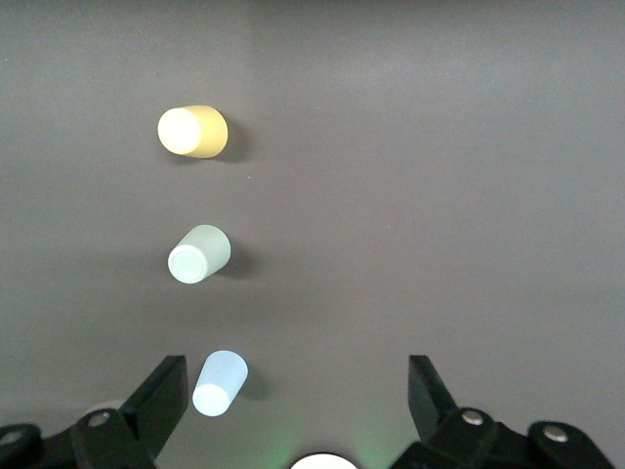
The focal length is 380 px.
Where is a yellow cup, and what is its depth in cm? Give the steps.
Location: (191, 131)
Endpoints: (192, 106), (192, 156)
Size in pixels = 156 - 106 = 50 px
True size ≈ 6.5 cm
Distance from the camera = focal length * true size / size in pixels = 380 * 6.5 / 50 = 49.4 cm
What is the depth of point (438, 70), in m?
0.51
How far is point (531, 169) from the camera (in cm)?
54.2
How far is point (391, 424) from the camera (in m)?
0.67
